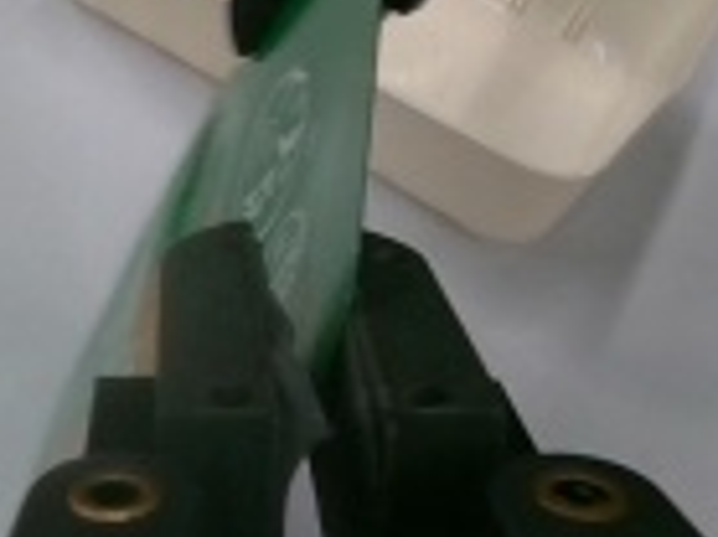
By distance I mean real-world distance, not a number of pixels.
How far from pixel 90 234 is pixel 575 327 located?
166mm

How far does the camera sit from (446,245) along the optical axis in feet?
1.31

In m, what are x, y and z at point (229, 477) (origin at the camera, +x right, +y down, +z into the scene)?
(-0.009, 0.014, 0.077)

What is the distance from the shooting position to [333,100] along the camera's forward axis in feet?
0.39

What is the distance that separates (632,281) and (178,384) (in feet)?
1.14

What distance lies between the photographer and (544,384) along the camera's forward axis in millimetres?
377

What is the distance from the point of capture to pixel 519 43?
0.46 metres

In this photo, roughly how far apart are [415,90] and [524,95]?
4.5 centimetres

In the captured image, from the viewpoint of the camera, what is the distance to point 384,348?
90 millimetres

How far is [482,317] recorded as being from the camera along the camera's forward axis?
15.14 inches

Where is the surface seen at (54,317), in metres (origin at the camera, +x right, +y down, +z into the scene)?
(-0.095, 0.015, 0.337)

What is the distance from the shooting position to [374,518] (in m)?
0.08

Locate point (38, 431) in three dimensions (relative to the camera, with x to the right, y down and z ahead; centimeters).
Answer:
(-9.3, 4.7, 31.5)

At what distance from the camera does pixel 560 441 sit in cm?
36.7

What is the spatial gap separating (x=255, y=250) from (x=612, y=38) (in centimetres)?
38.1

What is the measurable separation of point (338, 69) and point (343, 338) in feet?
0.12

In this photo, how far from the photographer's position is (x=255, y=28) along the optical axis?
17.6cm
